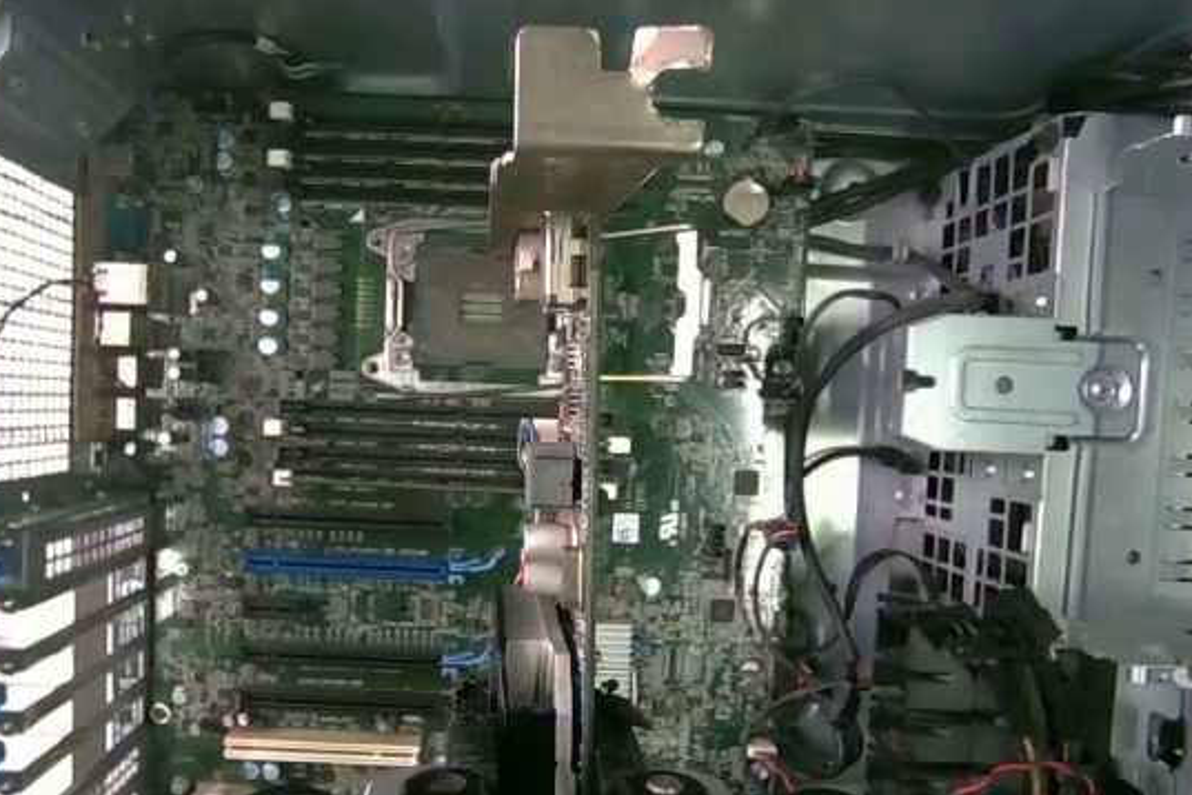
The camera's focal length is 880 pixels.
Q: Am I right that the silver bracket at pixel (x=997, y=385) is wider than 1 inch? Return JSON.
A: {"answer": true}
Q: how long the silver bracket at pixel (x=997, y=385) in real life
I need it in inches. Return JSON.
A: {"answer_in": 3.3}
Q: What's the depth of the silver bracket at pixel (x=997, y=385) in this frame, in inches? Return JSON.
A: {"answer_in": 12.1}
